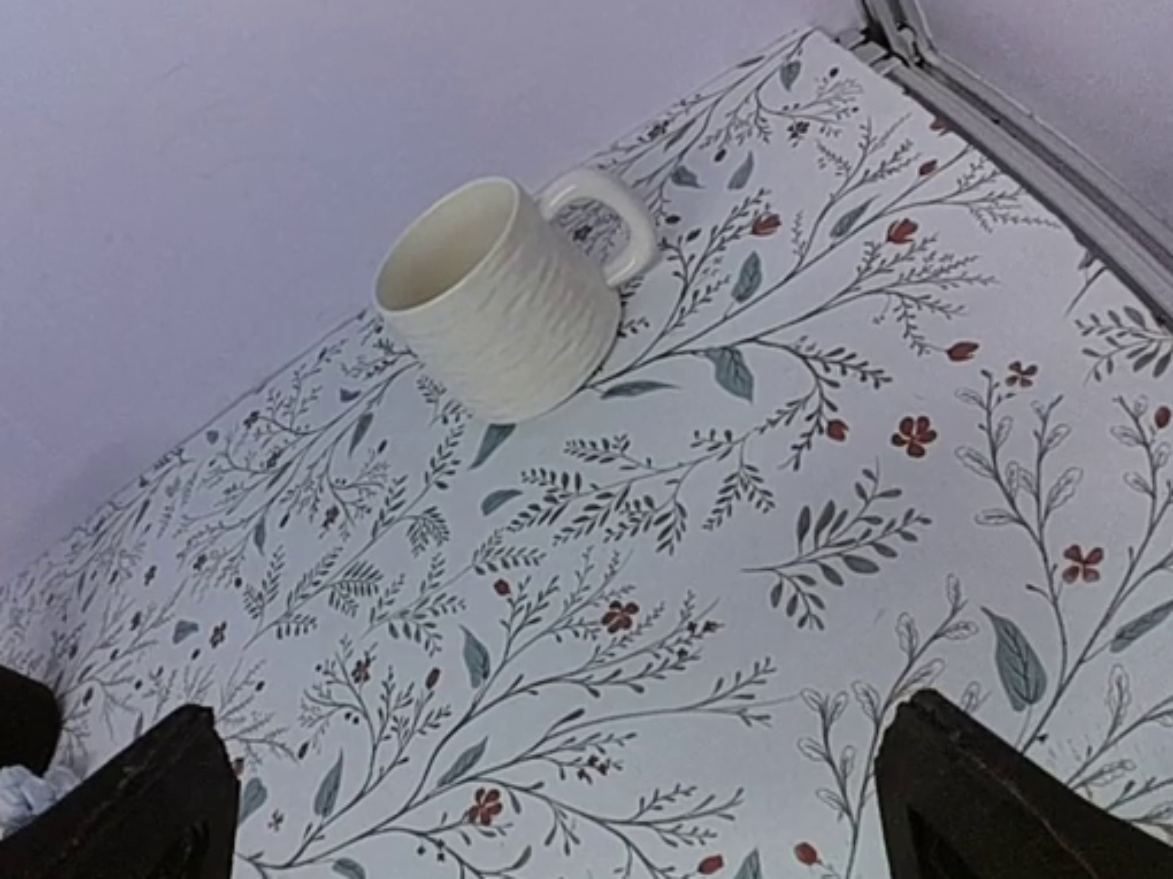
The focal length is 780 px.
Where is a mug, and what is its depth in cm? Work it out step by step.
Location: (500, 304)
Endpoints: (431, 370), (618, 183)
Size in pixels = √((618 − 431)² + (370 − 183)²) = 264 px
Actual size ≈ 12.4 cm
Depth = focal length × actual size ÷ size in pixels = 780 × 12.4 ÷ 264 = 36.6 cm
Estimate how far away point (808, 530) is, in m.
0.261
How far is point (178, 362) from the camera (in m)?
0.583
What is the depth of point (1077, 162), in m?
0.321
